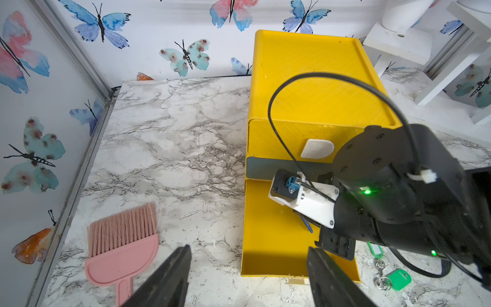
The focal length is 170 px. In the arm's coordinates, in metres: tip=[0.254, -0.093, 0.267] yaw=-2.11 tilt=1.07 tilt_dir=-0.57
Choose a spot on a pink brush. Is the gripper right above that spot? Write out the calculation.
Pink brush: at (123, 236)
Where the gripper would land: (240, 272)
Offset right in the picture ≈ -0.224 m
Offset up in the picture ≈ 0.056 m
Picture right, in the arm's axes = (cos(yaw), sin(yaw)) = (cos(-2.11), sin(-2.11)) = (-0.513, -0.858)
Picture up, in the arm's axes = (-sin(yaw), cos(yaw)) = (0.858, -0.513)
Move = offset right × picture right + offset up × picture up = -0.224 × (-0.513, -0.858) + 0.056 × (0.858, -0.513) = (0.163, 0.163) m
Goal = tip + move = (0.254, -0.093) + (0.163, 0.163) = (0.417, 0.070) m
Distance to move = √(0.163² + 0.163²) = 0.231 m
Lined up (within 0.02 m)? 0.231 ≥ 0.02, so no
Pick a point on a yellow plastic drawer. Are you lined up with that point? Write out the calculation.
Yellow plastic drawer: at (278, 239)
Where the gripper would land: (240, 272)
Offset right in the picture ≈ 0.074 m
Offset up in the picture ≈ 0.051 m
Picture right, in the arm's axes = (cos(yaw), sin(yaw)) = (cos(-2.11), sin(-2.11)) = (-0.513, -0.858)
Picture up, in the arm's axes = (-sin(yaw), cos(yaw)) = (0.858, -0.513)
Move = offset right × picture right + offset up × picture up = 0.074 × (-0.513, -0.858) + 0.051 × (0.858, -0.513) = (0.006, -0.090) m
Goal = tip + move = (0.254, -0.093) + (0.006, -0.090) = (0.260, -0.183) m
Distance to move = √(0.006² + (-0.090)²) = 0.090 m
Lined up (within 0.02 m)? 0.090 ≥ 0.02, so no
